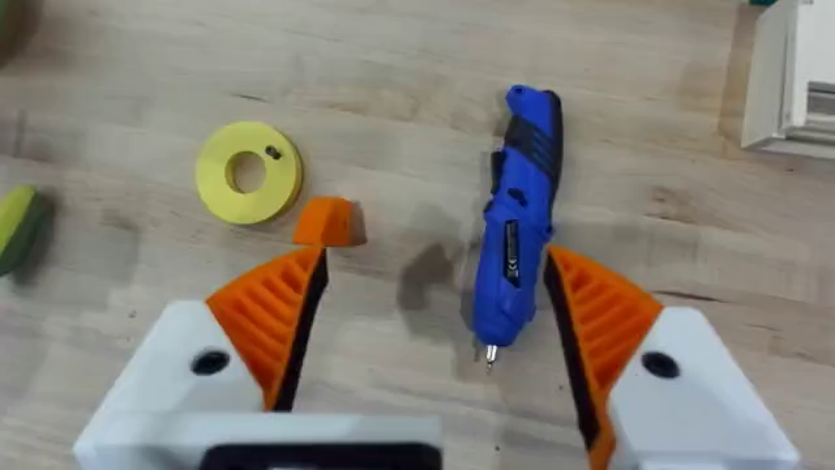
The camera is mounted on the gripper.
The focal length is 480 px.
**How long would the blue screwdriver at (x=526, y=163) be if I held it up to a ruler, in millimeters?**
200 mm

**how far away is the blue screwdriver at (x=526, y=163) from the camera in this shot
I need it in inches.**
14.4 in

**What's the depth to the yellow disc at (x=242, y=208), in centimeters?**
40.6 cm

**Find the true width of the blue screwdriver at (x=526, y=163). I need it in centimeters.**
5.1 cm

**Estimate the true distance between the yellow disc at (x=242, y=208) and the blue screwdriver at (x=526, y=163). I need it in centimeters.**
23.9 cm

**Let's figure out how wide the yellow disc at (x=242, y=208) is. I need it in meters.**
0.093 m

